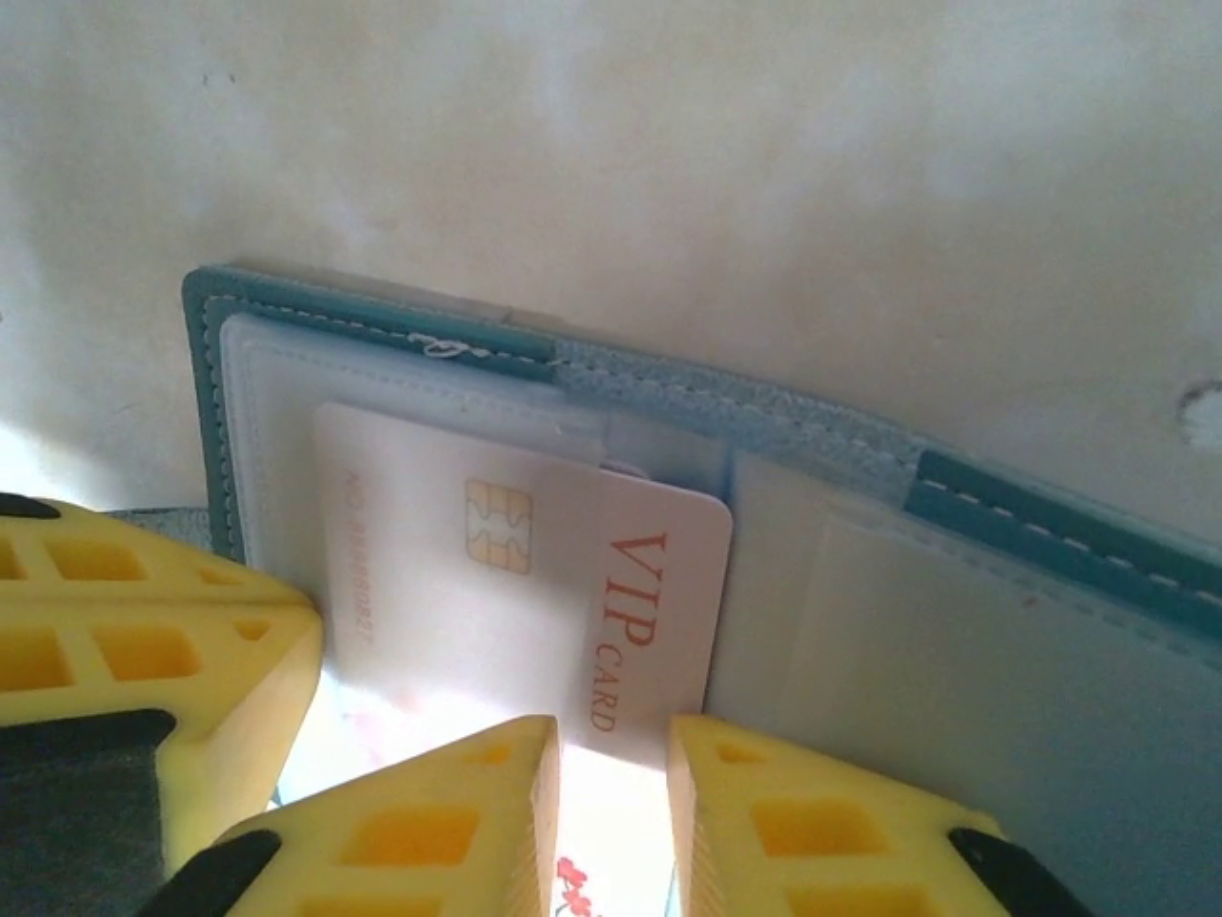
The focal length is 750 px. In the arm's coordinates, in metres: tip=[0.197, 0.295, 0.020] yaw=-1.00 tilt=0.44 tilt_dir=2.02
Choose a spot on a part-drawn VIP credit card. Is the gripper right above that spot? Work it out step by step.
Part-drawn VIP credit card: pixel (440, 612)
Going straight down, the gripper lands at: (620, 743)
Offset right in the image ≈ -0.026 m
Offset up in the image ≈ 0.013 m
Image right, in the arm's axes = (cos(yaw), sin(yaw)) = (cos(-1.00), sin(-1.00)) = (0.540, -0.841)
Image up, in the arm's axes = (-sin(yaw), cos(yaw)) = (0.841, 0.540)
Move = offset right × image right + offset up × image up = -0.026 × (0.540, -0.841) + 0.013 × (0.841, 0.540) = (-0.003, 0.029) m
New position = tip + move = (0.197, 0.295) + (-0.003, 0.029) = (0.194, 0.324) m
Distance to move = √((-0.003)² + 0.029²) = 0.029 m
Lined up (within 0.02 m)? 0.029 ≥ 0.02, so no
